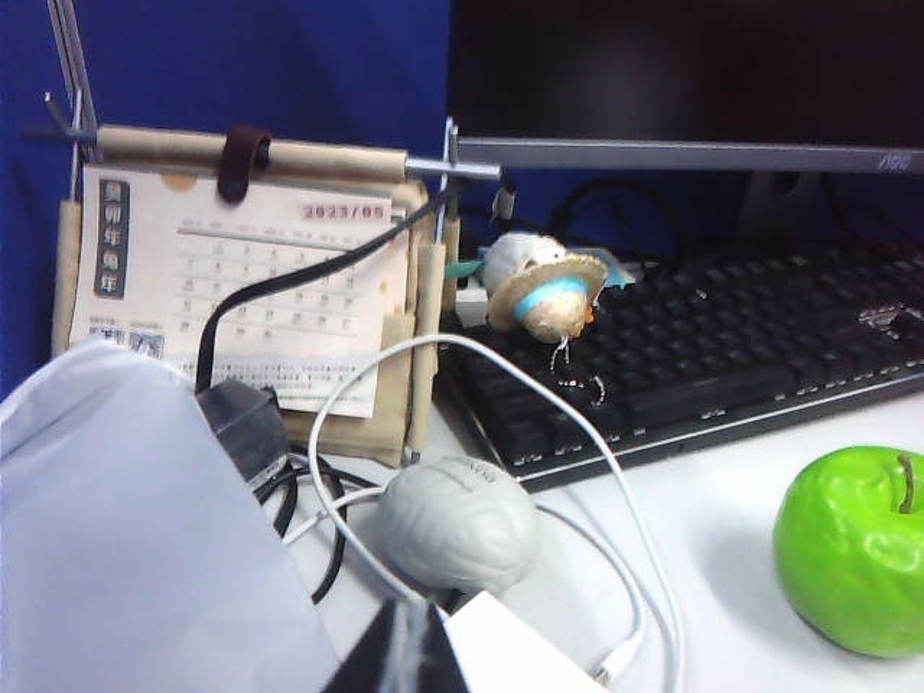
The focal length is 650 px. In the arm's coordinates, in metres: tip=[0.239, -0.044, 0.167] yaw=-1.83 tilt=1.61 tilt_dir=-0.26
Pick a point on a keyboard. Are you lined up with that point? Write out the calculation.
Keyboard: at (711, 352)
Going straight down, the gripper lands: below the picture
Gap right in the picture ≈ 0.157 m
Gap up in the picture ≈ 0.295 m
Picture right, in the arm's axes = (cos(yaw), sin(yaw)) = (cos(-1.83), sin(-1.83)) = (-0.256, -0.967)
Picture up, in the arm's axes = (-sin(yaw), cos(yaw)) = (0.967, -0.256)
Move = gap right × picture right + gap up × picture up = 0.157 × (-0.256, -0.967) + 0.295 × (0.967, -0.256) = (0.245, -0.227) m
Target = tip + move = (0.239, -0.044) + (0.245, -0.227) = (0.484, -0.271) m
Length of the move = √(0.245² + (-0.227)²) = 0.334 m
Lined up (within 0.02 m)? 0.334 ≥ 0.02, so no
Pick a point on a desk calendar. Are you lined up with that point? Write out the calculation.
Desk calendar: at (168, 249)
Going straight down, the gripper lands: below the picture
Gap right in the picture ≈ -0.150 m
Gap up in the picture ≈ 0.257 m
Picture right, in the arm's axes = (cos(yaw), sin(yaw)) = (cos(-1.83), sin(-1.83)) = (-0.256, -0.967)
Picture up, in the arm's axes = (-sin(yaw), cos(yaw)) = (0.967, -0.256)
Move = gap right × picture right + gap up × picture up = -0.150 × (-0.256, -0.967) + 0.257 × (0.967, -0.256) = (0.287, 0.079) m
Target = tip + move = (0.239, -0.044) + (0.287, 0.079) = (0.526, 0.035) m
Length of the move = √(0.287² + 0.079²) = 0.298 m
Lined up (within 0.02 m)? 0.298 ≥ 0.02, so no
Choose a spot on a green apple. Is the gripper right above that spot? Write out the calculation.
Green apple: at (848, 533)
Going straight down, the gripper lands: below the picture
Gap right in the picture ≈ 0.152 m
Gap up in the picture ≈ 0.125 m
Picture right, in the arm's axes = (cos(yaw), sin(yaw)) = (cos(-1.83), sin(-1.83)) = (-0.256, -0.967)
Picture up, in the arm's axes = (-sin(yaw), cos(yaw)) = (0.967, -0.256)
Move = gap right × picture right + gap up × picture up = 0.152 × (-0.256, -0.967) + 0.125 × (0.967, -0.256) = (0.082, -0.179) m
Target = tip + move = (0.239, -0.044) + (0.082, -0.179) = (0.321, -0.223) m
Length of the move = √(0.082² + (-0.179)²) = 0.197 m
Lined up (within 0.02 m)? 0.197 ≥ 0.02, so no
